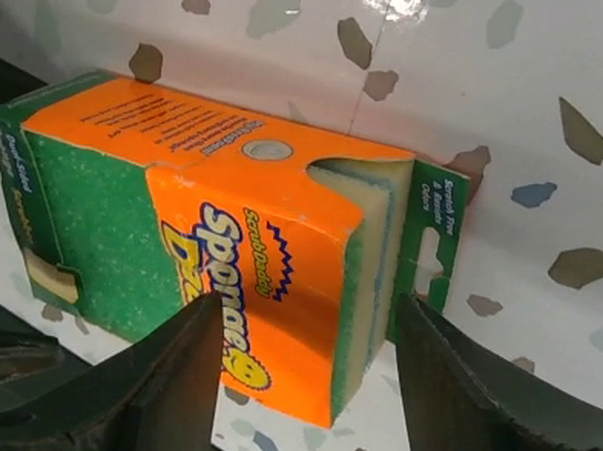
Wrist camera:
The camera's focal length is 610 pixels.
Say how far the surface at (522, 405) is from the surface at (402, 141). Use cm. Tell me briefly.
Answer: Straight line: 10.1 centimeters.
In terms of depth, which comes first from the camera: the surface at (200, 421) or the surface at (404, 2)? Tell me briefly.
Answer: Should be the surface at (200, 421).
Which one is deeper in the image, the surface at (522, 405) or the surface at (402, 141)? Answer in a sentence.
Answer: It's the surface at (402, 141).
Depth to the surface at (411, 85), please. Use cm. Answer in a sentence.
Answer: Its depth is about 15.9 centimeters.
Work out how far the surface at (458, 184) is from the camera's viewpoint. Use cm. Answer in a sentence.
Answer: The surface at (458, 184) sits about 16.0 centimeters away.
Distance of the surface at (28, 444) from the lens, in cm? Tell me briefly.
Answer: Roughly 5.3 centimeters from the viewpoint.
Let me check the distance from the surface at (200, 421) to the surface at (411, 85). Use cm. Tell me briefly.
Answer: Around 9.9 centimeters.
